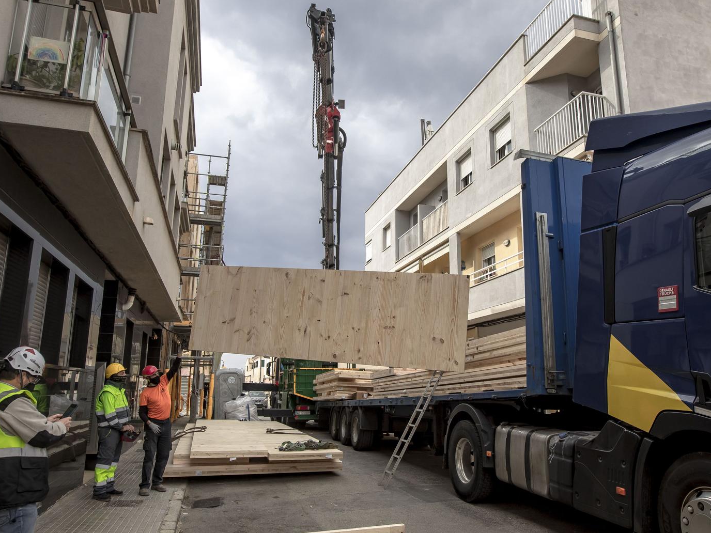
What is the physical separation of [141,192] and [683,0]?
13496 millimetres

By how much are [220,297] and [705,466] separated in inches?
178

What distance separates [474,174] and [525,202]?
1294 cm

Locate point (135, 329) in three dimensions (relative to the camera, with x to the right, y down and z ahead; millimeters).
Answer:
(-5507, 1580, 14969)

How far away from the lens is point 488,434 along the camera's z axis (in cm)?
715

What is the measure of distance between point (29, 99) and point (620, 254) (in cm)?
534

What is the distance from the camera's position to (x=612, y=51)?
13355 mm

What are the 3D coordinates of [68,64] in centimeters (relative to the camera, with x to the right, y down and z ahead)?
(-264, -187, 555)

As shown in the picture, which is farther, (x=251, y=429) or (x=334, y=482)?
(x=251, y=429)

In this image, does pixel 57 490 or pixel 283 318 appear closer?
pixel 283 318

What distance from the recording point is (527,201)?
21.5 ft

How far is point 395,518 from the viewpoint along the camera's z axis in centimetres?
686

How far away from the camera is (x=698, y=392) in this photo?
13.2 feet

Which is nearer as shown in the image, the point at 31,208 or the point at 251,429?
the point at 31,208

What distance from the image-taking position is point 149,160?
9.83 m

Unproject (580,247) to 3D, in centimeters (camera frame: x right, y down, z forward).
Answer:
(232, -19, 580)

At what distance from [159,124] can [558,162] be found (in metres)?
8.21

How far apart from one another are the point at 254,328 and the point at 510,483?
11.5ft

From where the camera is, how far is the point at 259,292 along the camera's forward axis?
6087 millimetres

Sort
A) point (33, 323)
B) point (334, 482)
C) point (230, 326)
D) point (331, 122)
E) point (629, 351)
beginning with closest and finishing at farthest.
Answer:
point (629, 351) → point (230, 326) → point (33, 323) → point (334, 482) → point (331, 122)

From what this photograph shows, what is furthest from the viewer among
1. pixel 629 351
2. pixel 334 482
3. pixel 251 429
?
pixel 251 429

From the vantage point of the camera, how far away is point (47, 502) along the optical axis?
714cm

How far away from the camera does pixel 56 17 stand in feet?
18.6
